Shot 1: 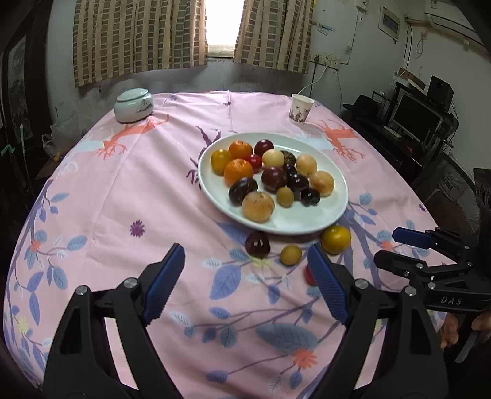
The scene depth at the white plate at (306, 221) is 0.265 m.
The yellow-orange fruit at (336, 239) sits 0.218 m from the camera.
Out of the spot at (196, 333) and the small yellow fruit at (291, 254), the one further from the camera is the small yellow fruit at (291, 254).
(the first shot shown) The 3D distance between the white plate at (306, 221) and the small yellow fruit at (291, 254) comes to 0.073 m.
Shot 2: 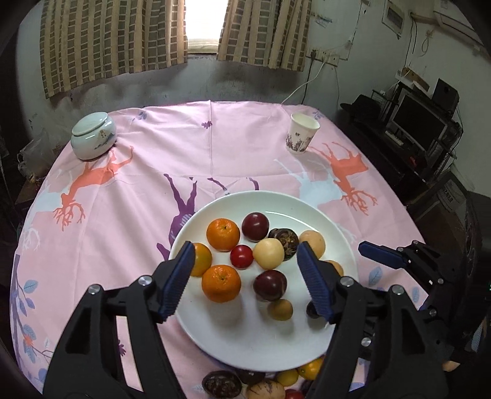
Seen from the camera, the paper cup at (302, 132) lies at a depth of 0.388 m.
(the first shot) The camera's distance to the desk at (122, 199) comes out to 0.261 m.
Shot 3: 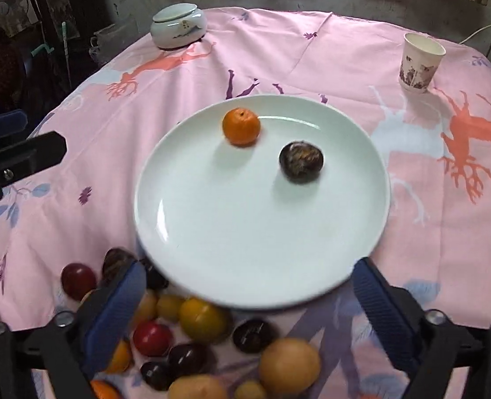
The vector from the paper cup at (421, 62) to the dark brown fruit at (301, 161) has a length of 0.261 m.
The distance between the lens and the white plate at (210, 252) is 0.250 m.
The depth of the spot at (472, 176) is 0.246 m.
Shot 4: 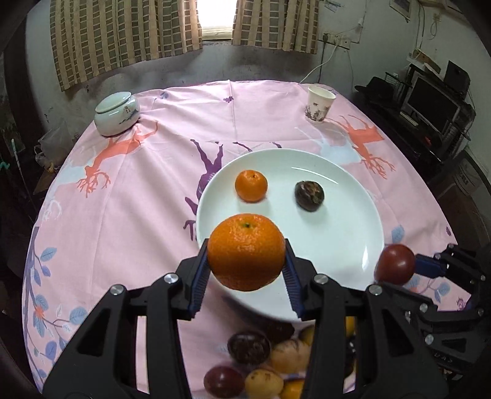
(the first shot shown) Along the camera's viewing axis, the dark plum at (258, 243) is 0.215 m out.
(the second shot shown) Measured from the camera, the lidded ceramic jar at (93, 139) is 0.319 m away.
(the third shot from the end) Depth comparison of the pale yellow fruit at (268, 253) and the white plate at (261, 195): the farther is the white plate.
